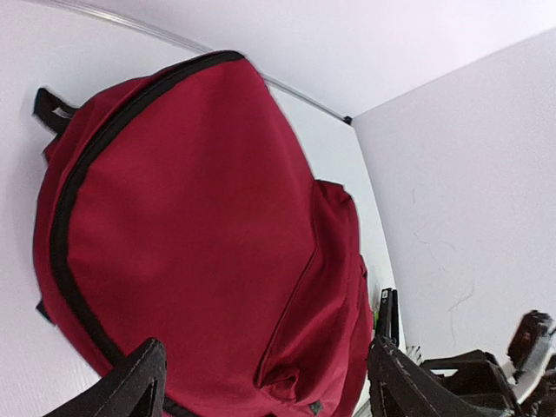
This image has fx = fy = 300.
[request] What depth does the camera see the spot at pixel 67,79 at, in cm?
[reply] About 26.4 cm.
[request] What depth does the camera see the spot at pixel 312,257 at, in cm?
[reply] About 22.2 cm.
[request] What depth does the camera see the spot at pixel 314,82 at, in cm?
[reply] About 68.1 cm.
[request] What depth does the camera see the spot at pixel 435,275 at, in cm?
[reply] About 73.0 cm.
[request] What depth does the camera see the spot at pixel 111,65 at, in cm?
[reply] About 31.3 cm.
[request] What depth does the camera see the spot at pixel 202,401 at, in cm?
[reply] About 14.5 cm.
